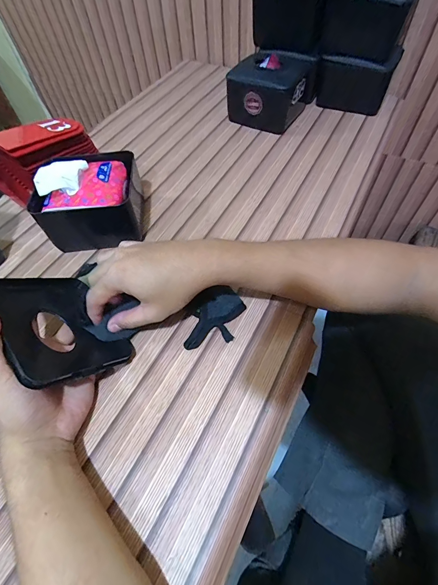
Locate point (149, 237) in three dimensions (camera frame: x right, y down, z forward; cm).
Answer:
(-10.3, -8.1, 44.9)

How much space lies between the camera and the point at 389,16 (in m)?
0.49

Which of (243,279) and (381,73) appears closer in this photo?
(243,279)

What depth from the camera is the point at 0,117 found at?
125.0 centimetres

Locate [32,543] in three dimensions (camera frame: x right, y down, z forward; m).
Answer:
(-0.130, 0.174, 0.211)

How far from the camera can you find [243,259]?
30.6 cm

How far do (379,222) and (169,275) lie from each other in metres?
0.80

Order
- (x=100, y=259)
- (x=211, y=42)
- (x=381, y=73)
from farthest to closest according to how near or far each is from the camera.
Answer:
(x=211, y=42)
(x=381, y=73)
(x=100, y=259)

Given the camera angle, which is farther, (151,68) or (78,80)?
(78,80)

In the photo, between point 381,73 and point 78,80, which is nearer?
point 381,73

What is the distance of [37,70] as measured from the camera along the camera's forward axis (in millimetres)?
1096

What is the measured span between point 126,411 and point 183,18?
881mm

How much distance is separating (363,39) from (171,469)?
74.9 cm

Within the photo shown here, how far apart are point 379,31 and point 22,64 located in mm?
1213

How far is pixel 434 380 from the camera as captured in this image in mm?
455

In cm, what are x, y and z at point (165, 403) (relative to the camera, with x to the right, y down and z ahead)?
(-5.6, 11.5, 31.4)

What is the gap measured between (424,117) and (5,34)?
133.2 centimetres

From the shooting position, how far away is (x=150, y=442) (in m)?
0.29

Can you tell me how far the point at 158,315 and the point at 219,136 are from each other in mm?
441

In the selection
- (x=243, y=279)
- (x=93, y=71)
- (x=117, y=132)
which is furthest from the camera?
(x=93, y=71)

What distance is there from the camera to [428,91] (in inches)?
24.52

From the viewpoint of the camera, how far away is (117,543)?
0.760 ft

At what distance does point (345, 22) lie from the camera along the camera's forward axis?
21.39 inches
